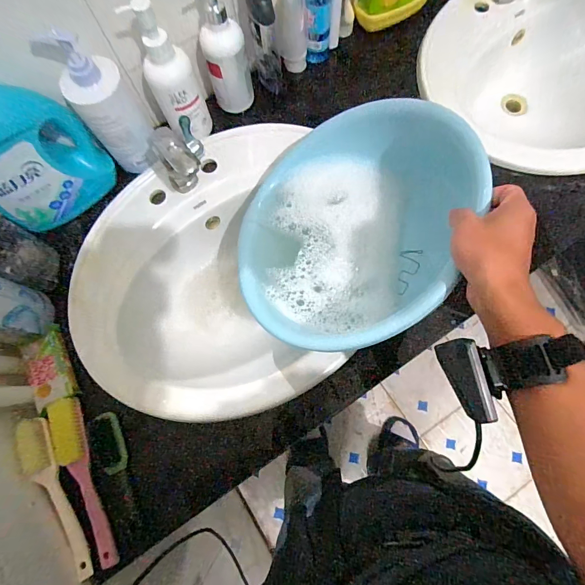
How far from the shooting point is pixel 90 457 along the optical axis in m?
0.501

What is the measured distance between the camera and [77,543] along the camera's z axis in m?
0.468

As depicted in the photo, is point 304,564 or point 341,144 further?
point 341,144

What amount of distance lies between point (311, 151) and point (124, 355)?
1.385 ft

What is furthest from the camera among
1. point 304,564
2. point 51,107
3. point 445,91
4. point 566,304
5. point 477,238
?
point 566,304

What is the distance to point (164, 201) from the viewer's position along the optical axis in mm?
601

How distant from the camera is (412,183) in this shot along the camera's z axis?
52.2 cm

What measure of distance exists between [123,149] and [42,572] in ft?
1.869

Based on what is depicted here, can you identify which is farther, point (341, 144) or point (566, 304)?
point (566, 304)

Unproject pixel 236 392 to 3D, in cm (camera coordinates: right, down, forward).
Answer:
(-8.2, 14.7, 53.1)

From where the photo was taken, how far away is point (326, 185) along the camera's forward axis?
54.7 cm

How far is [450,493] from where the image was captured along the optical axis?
0.437 metres

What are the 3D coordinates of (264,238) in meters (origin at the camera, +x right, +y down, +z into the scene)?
(-0.041, -0.079, 0.528)

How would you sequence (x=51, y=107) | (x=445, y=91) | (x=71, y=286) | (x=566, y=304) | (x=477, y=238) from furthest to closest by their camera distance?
1. (x=566, y=304)
2. (x=445, y=91)
3. (x=71, y=286)
4. (x=51, y=107)
5. (x=477, y=238)

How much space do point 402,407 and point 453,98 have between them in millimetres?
948

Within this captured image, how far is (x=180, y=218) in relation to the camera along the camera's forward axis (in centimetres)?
59.8

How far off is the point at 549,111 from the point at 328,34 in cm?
50.6

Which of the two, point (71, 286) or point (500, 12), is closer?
point (71, 286)

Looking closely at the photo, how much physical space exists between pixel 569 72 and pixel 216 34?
0.687 m

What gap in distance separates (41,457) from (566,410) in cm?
59.3

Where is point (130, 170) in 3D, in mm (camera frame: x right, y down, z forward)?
(-274, -207, 610)

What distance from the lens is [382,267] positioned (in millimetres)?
514

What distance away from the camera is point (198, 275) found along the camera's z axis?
0.650 meters
